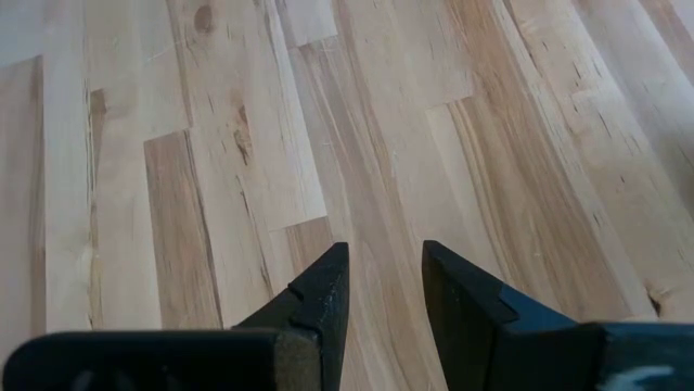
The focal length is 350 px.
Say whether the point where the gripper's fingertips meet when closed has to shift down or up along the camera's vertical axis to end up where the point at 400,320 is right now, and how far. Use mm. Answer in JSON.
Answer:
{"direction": "down", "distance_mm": 61}

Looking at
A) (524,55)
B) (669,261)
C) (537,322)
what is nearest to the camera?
(537,322)

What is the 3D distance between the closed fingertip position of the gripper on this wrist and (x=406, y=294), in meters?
0.13

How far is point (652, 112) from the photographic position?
23.9cm

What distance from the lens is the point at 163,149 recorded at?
0.917ft

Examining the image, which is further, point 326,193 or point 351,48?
point 351,48

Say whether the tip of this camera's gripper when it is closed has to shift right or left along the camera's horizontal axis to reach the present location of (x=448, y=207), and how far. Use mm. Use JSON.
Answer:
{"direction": "right", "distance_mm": 54}

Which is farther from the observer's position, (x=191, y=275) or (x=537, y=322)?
(x=191, y=275)

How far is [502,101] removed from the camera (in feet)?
0.83

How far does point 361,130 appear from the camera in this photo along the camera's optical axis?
26.2 cm

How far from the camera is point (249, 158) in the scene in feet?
0.88

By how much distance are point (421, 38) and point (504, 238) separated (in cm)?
16.5

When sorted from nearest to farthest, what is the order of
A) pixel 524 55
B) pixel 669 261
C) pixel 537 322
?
pixel 537 322
pixel 669 261
pixel 524 55

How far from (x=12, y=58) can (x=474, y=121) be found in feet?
1.36

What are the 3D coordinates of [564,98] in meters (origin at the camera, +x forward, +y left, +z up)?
(0.249, -0.151, 0.070)

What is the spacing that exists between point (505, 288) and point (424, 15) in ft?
0.87

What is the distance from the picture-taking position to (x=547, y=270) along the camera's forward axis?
22.2 centimetres

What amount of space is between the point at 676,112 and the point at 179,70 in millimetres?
376

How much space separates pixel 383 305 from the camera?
0.23 meters

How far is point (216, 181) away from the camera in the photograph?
266mm

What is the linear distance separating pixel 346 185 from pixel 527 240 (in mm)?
126

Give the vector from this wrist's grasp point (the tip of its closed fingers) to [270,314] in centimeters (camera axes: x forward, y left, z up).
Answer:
(-4.6, 2.5, -0.3)

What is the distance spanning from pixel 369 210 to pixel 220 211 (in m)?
0.11

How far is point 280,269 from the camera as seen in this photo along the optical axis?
243 mm

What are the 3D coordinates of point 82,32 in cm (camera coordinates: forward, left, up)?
(32.2, 25.0, 15.1)

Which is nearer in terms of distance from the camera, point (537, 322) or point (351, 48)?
point (537, 322)

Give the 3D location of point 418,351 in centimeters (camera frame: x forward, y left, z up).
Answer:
(21.9, -4.1, -9.7)
